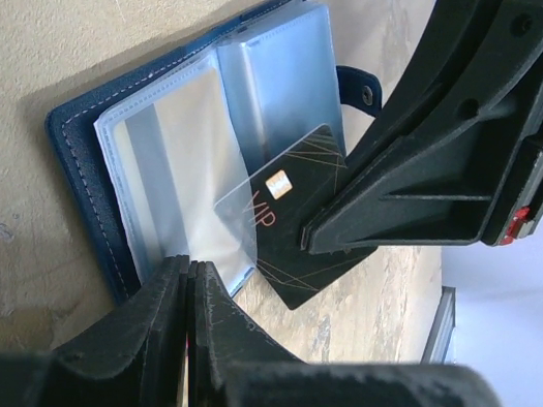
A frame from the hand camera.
Q: Work out how far the spot at (403, 231) is from the camera's viewpoint. Give it in metres.
A: Approximately 0.206 meters.
Q: Work out how far the spot at (120, 246) is from the camera's viewpoint. Give it in metres.
A: Approximately 0.131 meters.
Q: Work out how far the spot at (61, 198) is from the camera's viewpoint. Give it in metres.
A: Approximately 0.117 meters.
Q: Work out how far the spot at (358, 79) is from the camera's viewpoint. Give it in metres.
A: Approximately 0.232 meters.
Q: Work out how far the spot at (422, 137) is from the camera's viewpoint. Give it in metres.
A: Approximately 0.182 meters.
Q: Work out how far the spot at (512, 207) is from the camera's viewpoint. Give it in metres.
A: Approximately 0.197 meters.
Q: Estimate the distance from the camera to the spot at (159, 230). Give it in metres.
A: 0.144 meters, roughly.
